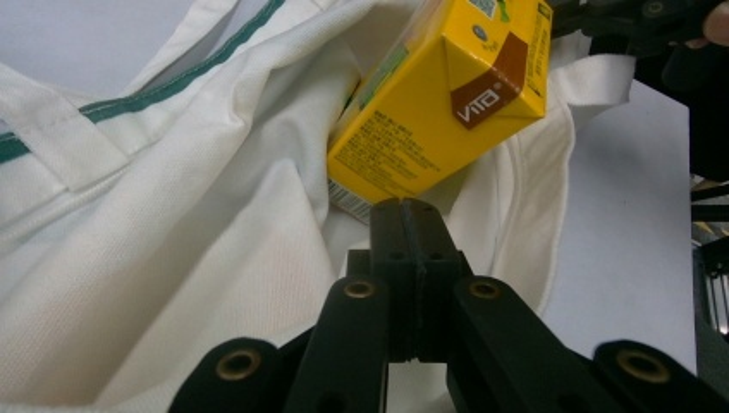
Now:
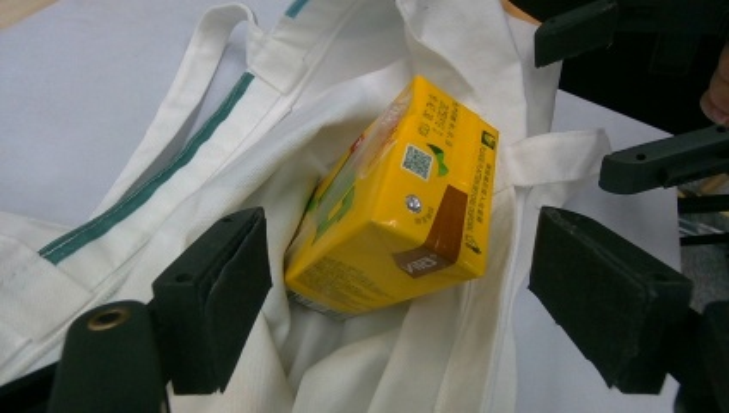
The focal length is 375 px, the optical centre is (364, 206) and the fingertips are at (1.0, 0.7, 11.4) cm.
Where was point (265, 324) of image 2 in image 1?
[307, 199]
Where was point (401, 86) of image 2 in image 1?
out of view
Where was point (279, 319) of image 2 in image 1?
[319, 199]
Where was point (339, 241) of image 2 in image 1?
[399, 79]
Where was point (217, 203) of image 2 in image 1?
[270, 58]
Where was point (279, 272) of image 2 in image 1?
[321, 154]
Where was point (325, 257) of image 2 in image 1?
[377, 111]
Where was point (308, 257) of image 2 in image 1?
[357, 121]
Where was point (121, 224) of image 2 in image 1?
[156, 105]
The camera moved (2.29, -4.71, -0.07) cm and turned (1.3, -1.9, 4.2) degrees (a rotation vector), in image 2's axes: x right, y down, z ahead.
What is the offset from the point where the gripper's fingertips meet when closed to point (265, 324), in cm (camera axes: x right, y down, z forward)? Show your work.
Same point in image 1: (307, 199)
Lens distortion: small
Without the rotation = (307, 199) rotated by (-1.3, 1.9, -4.2) degrees = (320, 211)
Parallax in y = 211 - 324 = -113 px
Pixels from centre = 211 - 206 = 5 px
Depth = (focal length * move down - pixels from centre * move ahead) / parallax = (375 * (-4.71) - 5 * (-0.07)) / (-113) = (-1766.25 - (-0.35)) / (-113) = -1765.9 / (-113) = 15.6 cm
Right of the camera = (x - centre x) * depth / focal length = (265 - 364) * 15.6 / 375 = -4.1 cm
Down from the camera = (y - centre y) * depth / focal length = (324 - 206) * 15.6 / 375 = 4.9 cm
From the fingertips = (right, down, depth) - fingertips = (-4.1, 4.9, 15.6) - (1.0, 0.7, 11.4) = (-5.1, 4.2, 4.2) cm
Would closing now pinch that exact spot? no
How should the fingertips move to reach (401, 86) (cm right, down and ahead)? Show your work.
Same point in image 1: out of view, so can't triangulate
Estimated depth ≈ 19.3 cm
Right of the camera = (x - centre x) * depth / focal length = (401 - 364) * 19.3 / 375 = 1.9 cm
Down from the camera = (y - centre y) * depth / focal length = (86 - 206) * 19.3 / 375 = -6.2 cm
From the fingertips = (right, down, depth) - fingertips = (1.9, -6.2, 19.3) - (1.0, 0.7, 11.4) = (0.9, -6.9, 7.9) cm
Would closing now pinch that exact spot? no
